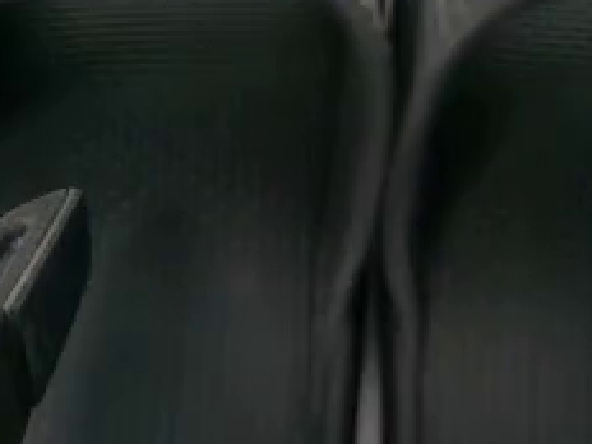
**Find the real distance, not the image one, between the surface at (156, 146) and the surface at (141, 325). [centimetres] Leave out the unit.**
3.6

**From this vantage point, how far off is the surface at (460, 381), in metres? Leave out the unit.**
0.150

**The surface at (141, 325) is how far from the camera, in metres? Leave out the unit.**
0.155

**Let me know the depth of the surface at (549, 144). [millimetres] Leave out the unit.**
167

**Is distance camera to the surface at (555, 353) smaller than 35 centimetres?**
yes

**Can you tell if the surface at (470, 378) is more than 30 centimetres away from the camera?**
no

